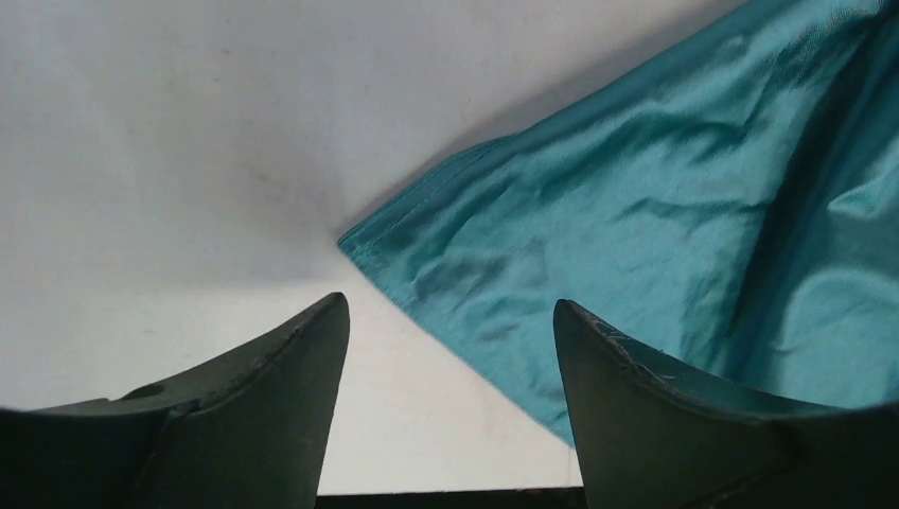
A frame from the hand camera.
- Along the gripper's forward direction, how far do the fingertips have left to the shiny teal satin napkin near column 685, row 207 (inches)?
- 1.8in
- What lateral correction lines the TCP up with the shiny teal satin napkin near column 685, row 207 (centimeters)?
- 9.2cm to the right
